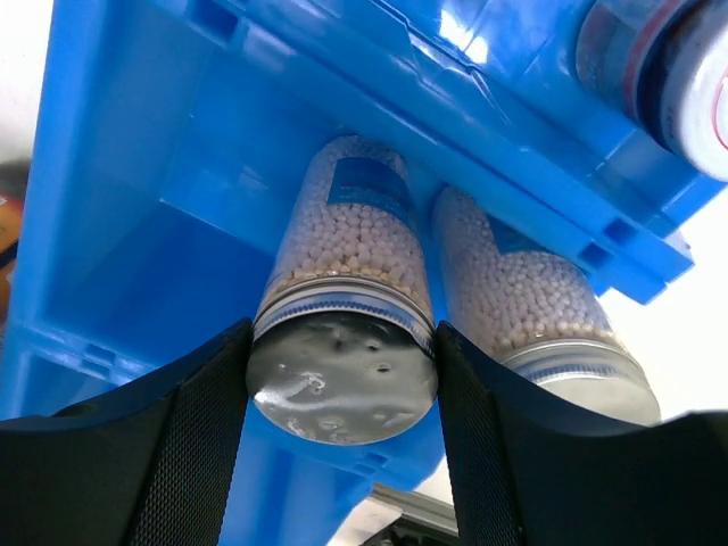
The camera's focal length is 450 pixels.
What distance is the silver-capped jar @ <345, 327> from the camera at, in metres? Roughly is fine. I'd estimate 0.11 m.
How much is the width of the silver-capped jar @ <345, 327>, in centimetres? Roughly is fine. My estimate is 5 cm.
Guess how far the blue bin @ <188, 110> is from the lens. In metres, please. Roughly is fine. The depth is 0.23 m.
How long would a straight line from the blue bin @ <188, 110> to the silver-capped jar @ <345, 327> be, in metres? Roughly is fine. The distance is about 0.17 m.
